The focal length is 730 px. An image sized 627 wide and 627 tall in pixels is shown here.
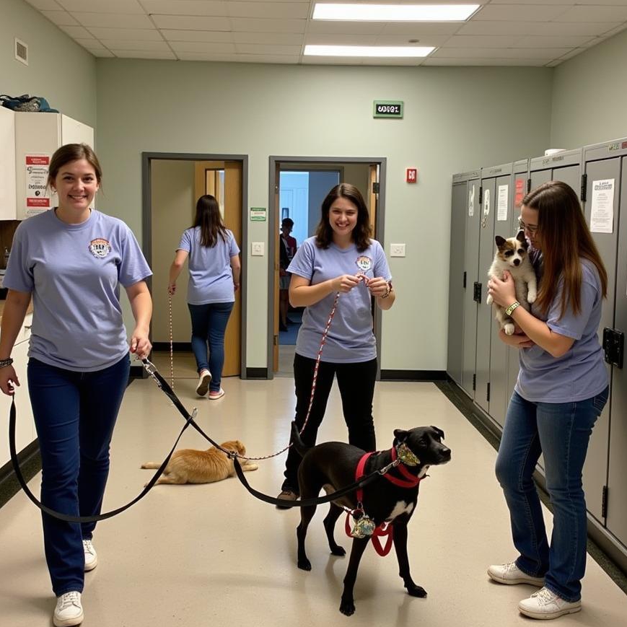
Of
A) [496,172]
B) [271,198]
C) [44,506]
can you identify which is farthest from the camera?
[271,198]

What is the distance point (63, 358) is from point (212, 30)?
11.8ft

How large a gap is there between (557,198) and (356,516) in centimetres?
130

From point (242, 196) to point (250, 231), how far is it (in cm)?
33

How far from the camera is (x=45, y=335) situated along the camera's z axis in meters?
2.48

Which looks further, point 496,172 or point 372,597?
point 496,172

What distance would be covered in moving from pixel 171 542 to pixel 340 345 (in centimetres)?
114

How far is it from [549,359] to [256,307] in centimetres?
438

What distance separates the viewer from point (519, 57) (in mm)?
6100

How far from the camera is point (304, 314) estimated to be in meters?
3.29

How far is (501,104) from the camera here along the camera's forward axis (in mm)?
6543

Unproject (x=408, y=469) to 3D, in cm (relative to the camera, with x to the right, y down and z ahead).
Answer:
(32, 52, 242)

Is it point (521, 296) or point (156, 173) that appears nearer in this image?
point (521, 296)

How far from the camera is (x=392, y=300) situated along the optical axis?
3.17 m

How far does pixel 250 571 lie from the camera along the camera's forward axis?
117 inches

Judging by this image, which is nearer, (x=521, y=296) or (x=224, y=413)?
(x=521, y=296)

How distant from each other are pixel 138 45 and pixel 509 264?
418 cm

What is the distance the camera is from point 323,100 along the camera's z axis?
6.48 m

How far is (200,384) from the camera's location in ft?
19.3

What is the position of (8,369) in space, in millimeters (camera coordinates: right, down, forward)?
(-1057, 192, 2520)

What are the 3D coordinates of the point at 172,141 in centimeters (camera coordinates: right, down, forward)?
(-126, -154, 646)

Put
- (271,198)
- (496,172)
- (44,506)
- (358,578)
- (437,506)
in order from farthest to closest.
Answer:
(271,198)
(496,172)
(437,506)
(358,578)
(44,506)

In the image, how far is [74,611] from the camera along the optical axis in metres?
2.51
